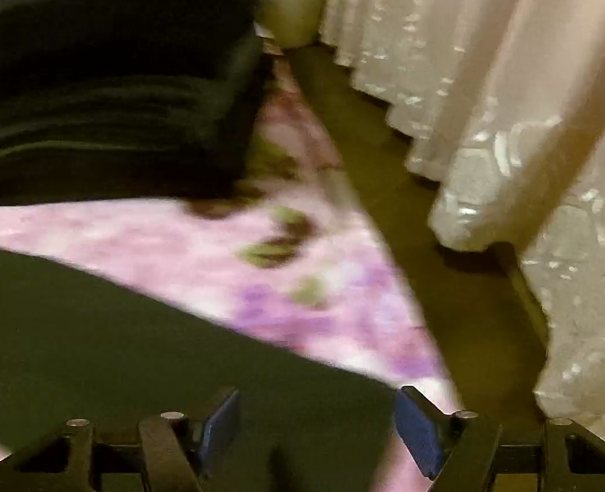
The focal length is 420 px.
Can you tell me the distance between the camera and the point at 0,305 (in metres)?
0.243

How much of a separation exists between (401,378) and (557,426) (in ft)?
0.528

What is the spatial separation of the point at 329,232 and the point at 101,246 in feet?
0.544

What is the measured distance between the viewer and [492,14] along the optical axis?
769 mm

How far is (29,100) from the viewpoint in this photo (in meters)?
0.284

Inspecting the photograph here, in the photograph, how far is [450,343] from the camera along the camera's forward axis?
2.681 feet

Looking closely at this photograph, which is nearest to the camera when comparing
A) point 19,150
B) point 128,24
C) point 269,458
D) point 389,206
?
point 269,458

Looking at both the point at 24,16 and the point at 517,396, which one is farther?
the point at 517,396

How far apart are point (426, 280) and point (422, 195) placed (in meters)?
0.285

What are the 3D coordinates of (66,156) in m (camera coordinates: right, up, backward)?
(-0.189, 0.077, -0.306)

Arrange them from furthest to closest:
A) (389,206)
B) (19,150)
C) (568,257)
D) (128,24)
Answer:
1. (389,206)
2. (568,257)
3. (19,150)
4. (128,24)

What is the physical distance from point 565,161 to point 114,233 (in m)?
0.764

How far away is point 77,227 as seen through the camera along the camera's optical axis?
0.992ft

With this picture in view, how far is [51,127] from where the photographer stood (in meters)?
0.294

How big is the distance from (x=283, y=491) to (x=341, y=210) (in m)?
0.205

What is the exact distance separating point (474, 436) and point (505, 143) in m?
0.775

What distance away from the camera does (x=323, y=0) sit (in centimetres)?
154.0

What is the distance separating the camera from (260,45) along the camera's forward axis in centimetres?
31.1

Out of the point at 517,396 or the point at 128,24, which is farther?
the point at 517,396

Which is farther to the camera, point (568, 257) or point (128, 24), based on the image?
point (568, 257)

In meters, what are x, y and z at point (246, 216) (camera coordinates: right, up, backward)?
(-0.040, 0.022, -0.314)

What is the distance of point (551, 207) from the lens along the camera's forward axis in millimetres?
787

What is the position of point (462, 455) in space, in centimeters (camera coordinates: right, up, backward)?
(3.1, -4.0, -7.3)
